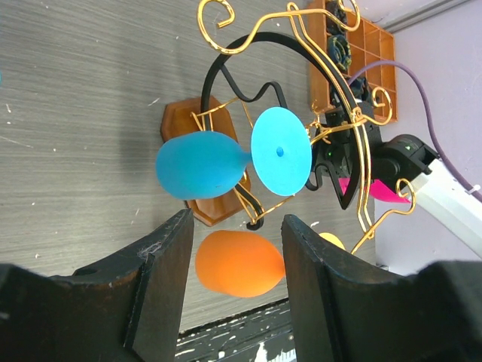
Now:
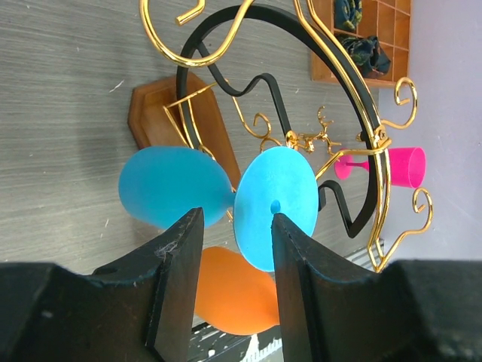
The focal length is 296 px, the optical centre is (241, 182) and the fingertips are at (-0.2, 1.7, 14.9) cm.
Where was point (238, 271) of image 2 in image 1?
[246, 244]
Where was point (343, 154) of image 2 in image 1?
[331, 131]
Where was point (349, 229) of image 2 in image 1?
[341, 201]
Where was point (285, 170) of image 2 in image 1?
[284, 125]
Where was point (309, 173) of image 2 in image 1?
[303, 131]
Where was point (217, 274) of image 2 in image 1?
[223, 252]
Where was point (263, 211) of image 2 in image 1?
[270, 152]
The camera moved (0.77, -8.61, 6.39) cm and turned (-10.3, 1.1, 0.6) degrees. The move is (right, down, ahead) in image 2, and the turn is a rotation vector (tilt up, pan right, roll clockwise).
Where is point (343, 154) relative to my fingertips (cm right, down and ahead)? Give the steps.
Same point in image 1: (331, 131)
Lens distortion: small
Without the rotation = (331, 131) rotated by (10.3, -1.1, -0.6) degrees = (328, 73)
Disparity in y = 73 - 154 = -81 px
Pixels from centre = 73 - 182 = -109 px
Depth = (focal length × move down - pixels from centre × move ahead) / disparity = (296 × (-8.61) - (-109) × 6.39) / (-81) = (-2548.56 - (-696.51)) / (-81) = -1852.05 / (-81) = 22.9 cm
Right of the camera ≈ 8.0 cm
Down from the camera ≈ -2.2 cm
From the fingertips = (right, down, depth) - fingertips = (8.0, -2.2, 22.9) - (-0.2, 1.7, 14.9) = (8.2, -3.9, 8.0) cm
Between the fingers? no
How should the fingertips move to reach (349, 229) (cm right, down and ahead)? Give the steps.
Same point in image 1: (341, 201)
Lens distortion: small
Without the rotation = (341, 201) rotated by (10.3, -1.1, -0.6) degrees = (335, 147)
Disparity in y = 147 - 229 = -82 px
Pixels from centre = 147 - 182 = -35 px
Depth = (focal length × move down - pixels from centre × move ahead) / disparity = (296 × (-8.61) - (-35) × 6.39) / (-82) = (-2548.56 - (-223.65)) / (-82) = -2324.91 / (-82) = 28.4 cm
Right of the camera ≈ 10.5 cm
Down from the camera ≈ 4.6 cm
From the fingertips = (right, down, depth) - fingertips = (10.5, 4.6, 28.4) - (-0.2, 1.7, 14.9) = (10.7, 2.9, 13.5) cm
Between the fingers? no
